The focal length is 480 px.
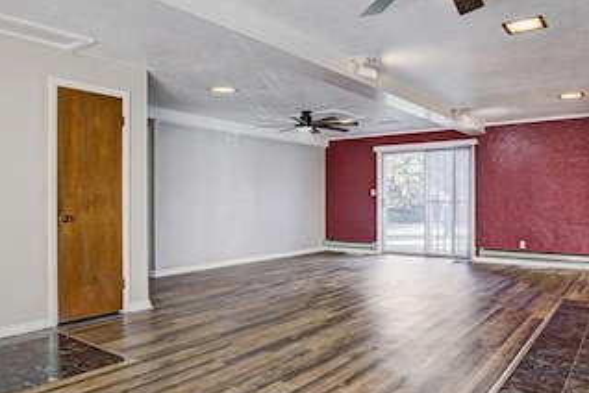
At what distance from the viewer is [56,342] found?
12.9ft

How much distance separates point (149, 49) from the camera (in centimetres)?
439

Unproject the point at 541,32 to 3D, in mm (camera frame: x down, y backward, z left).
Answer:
(-1410, -4131, -2129)

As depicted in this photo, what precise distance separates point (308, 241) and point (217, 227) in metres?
2.65

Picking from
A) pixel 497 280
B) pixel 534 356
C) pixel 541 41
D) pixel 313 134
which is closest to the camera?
pixel 534 356

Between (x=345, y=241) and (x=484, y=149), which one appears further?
(x=345, y=241)

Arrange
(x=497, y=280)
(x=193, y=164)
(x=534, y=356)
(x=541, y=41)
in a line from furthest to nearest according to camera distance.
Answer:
1. (x=193, y=164)
2. (x=497, y=280)
3. (x=541, y=41)
4. (x=534, y=356)

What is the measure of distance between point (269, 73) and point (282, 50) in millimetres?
1103

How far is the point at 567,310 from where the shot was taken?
5.02 metres

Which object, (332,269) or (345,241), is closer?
(332,269)

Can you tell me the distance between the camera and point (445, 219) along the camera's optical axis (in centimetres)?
939

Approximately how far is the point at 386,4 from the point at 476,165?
6.89 m

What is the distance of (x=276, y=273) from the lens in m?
7.62

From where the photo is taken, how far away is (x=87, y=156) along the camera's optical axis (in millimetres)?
4653

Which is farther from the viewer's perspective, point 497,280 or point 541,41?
point 497,280

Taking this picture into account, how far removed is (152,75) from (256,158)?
13.1 ft

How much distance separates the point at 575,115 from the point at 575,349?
17.9ft

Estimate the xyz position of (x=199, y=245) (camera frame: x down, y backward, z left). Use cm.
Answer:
(84, -812, 162)

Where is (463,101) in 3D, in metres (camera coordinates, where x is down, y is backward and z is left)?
(-1.36, -6.84, -2.42)

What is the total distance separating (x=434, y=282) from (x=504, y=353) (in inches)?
120

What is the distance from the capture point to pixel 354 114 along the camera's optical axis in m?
7.61

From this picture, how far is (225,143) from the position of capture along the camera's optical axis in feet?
28.2

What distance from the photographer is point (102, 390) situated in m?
2.95
